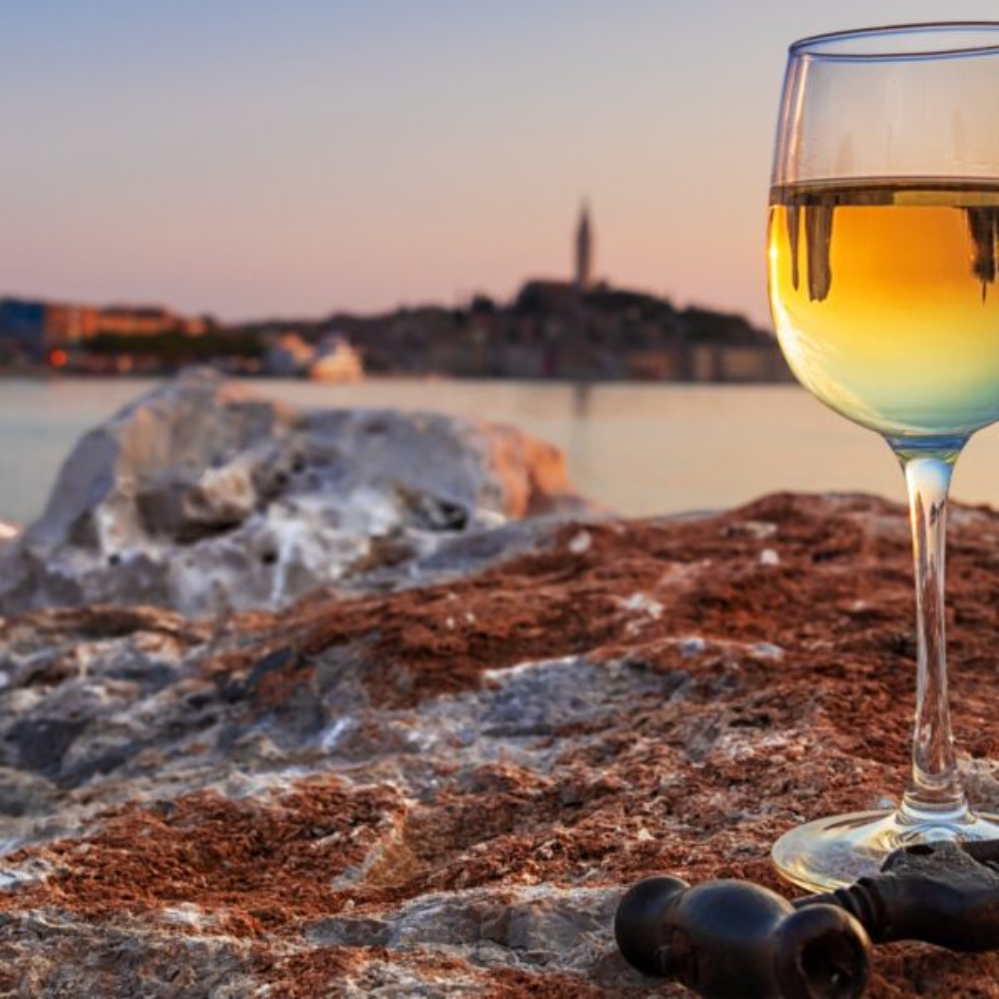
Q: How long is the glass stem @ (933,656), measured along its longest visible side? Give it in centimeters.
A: Looks like 8.3 centimeters.
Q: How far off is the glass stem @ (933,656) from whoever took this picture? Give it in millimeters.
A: 513 millimeters.
